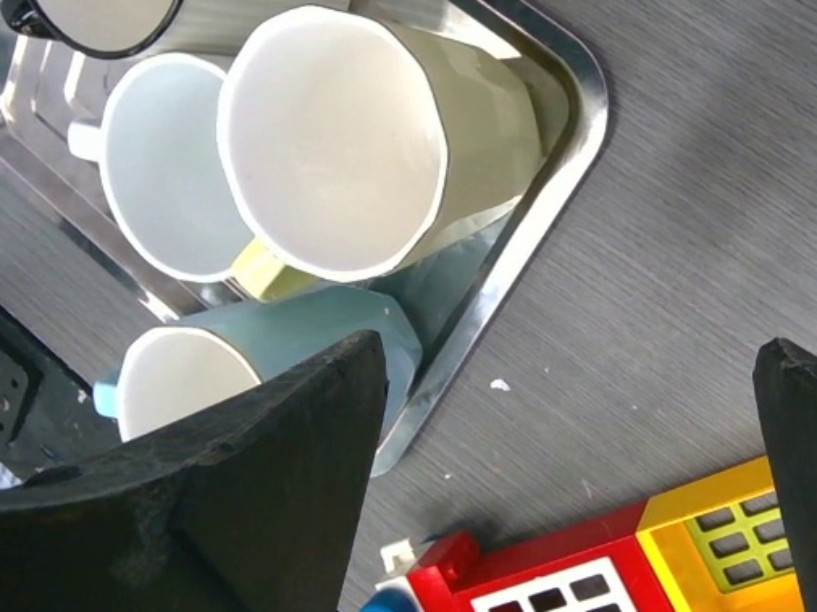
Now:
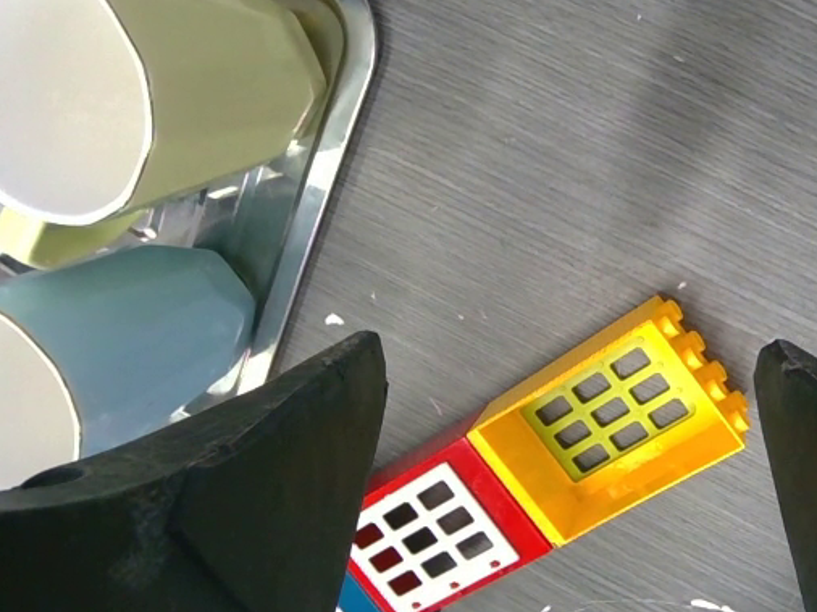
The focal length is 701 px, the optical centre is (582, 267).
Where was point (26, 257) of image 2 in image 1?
[260, 291]
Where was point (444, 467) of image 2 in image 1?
[605, 561]
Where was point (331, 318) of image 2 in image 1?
[497, 383]
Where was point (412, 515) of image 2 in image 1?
[560, 603]
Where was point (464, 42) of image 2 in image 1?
[699, 144]
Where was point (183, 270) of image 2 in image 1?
[372, 314]
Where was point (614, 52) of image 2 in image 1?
out of view
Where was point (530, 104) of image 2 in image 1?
[756, 214]
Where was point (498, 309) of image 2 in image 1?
[675, 406]
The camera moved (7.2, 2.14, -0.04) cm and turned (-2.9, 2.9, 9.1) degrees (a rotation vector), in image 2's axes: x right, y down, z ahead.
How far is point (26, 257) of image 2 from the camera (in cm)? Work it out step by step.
In image 1: (260, 291)
Lens distortion: too large to triangulate
Estimated depth: about 24.7 cm
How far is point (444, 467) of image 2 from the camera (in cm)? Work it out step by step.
In image 1: (605, 561)
Lens distortion: small
Corrected for the turn = (605, 561) rotated by (2.9, -2.9, -9.1) degrees = (612, 515)
Shift in x = 612 - 444 = 168 px
Pixels from centre = 612 - 582 = 30 px
Depth = (focal length * move right - pixels from centre * move ahead) / shift = (701 * 7.2 - 30 * (-0.04)) / 168 = (5047.2 - (-1.2)) / 168 = 5048.4 / 168 = 30.0 cm
